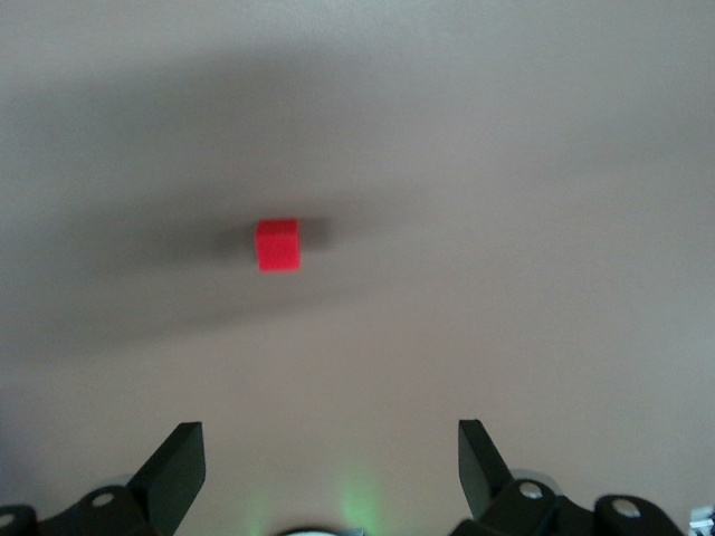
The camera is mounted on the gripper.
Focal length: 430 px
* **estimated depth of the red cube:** 14 in.
